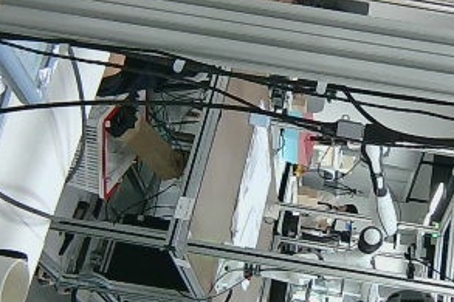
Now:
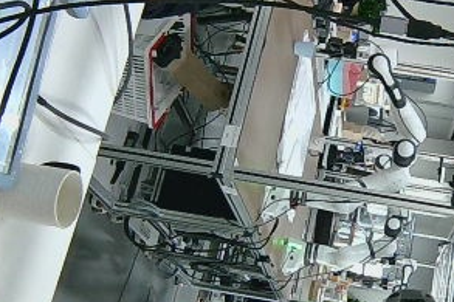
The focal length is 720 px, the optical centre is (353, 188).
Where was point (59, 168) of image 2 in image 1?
[5, 256]
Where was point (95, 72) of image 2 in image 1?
[47, 154]
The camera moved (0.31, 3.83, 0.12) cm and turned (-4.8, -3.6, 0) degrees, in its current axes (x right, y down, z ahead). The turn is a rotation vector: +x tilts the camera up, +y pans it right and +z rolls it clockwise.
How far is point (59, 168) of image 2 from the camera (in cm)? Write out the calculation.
In image 1: (5, 256)
Lens distortion: small
With the camera's turn undone = (5, 256) rotated by (4.8, 3.6, 0) degrees = (61, 194)
Shift in y = 194 - 168 = 26 px
Pixels from centre = 194 - 188 = 6 px
Depth = (focal length * move down - pixels from centre * move ahead) / shift = (720 * 3.83 - 6 * 0.12) / 26 = (2757.6 - 0.72) / 26 = 2756.88 / 26 = 106.0 cm
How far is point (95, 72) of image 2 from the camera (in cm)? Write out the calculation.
In image 1: (47, 154)
Lens distortion: small
With the camera's turn undone = (47, 154) rotated by (4.8, 3.6, 0) degrees = (97, 95)
Shift in y = 95 - 72 = 23 px
Pixels from centre = 95 - 188 = -93 px
Depth = (focal length * move down - pixels from centre * move ahead) / shift = (720 * 3.83 - (-93) * 0.12) / 23 = (2757.6 - (-11.16)) / 23 = 2768.76 / 23 = 120.4 cm
